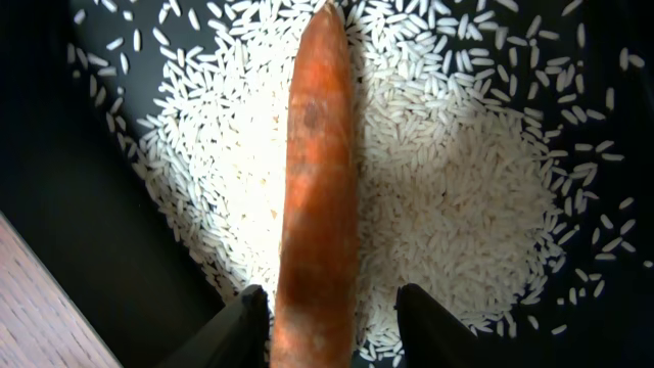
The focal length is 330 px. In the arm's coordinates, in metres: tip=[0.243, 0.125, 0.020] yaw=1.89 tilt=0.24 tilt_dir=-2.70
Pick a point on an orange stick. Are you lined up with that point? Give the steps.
Orange stick: pixel (317, 287)
Where the gripper would land: (326, 296)
Error right in the picture: about -0.002 m
Error up in the picture: about 0.003 m
Picture right, in the arm's axes = (cos(yaw), sin(yaw)) = (cos(1.89), sin(1.89)) = (-0.314, 0.949)
Picture up, in the arm's axes = (-sin(yaw), cos(yaw)) = (-0.949, -0.314)
Move = error right * picture right + error up * picture up = -0.002 * (-0.314, 0.949) + 0.003 * (-0.949, -0.314) = (-0.002, -0.003) m
Goal = tip + move = (0.243, 0.125) + (-0.002, -0.003) = (0.241, 0.122) m
Length of the move = sqrt((-0.002)^2 + (-0.003)^2) = 0.004 m
Lined up (within 0.02 m)? 0.004 < 0.02, so yes
